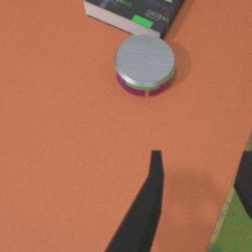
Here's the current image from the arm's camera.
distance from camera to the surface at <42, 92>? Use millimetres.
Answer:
Somewhere near 327 mm.
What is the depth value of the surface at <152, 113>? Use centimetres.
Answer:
31.4 cm or so.
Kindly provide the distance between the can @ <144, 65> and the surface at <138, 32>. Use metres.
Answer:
About 0.083 m.
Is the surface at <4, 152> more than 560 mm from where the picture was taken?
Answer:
No.
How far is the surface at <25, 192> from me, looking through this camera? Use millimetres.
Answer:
The depth is 281 mm.
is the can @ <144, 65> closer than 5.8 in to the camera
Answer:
No.
